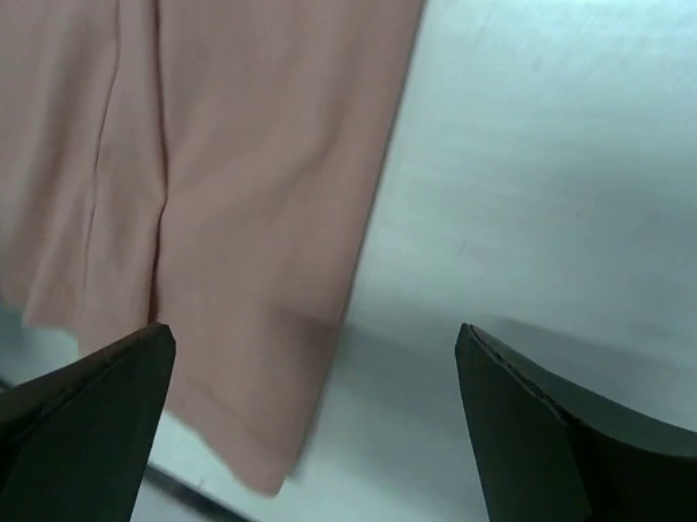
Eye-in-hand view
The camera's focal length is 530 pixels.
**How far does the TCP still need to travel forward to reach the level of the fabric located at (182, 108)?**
Roughly 9.9 centimeters ahead of the tips.

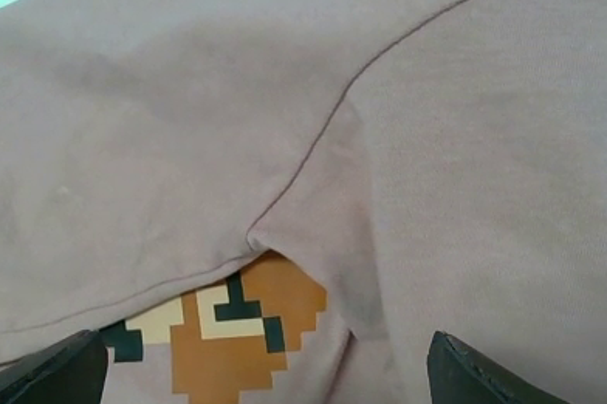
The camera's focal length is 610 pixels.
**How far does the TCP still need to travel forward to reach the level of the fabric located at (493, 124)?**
Roughly 5.6 centimeters ahead of the tips.

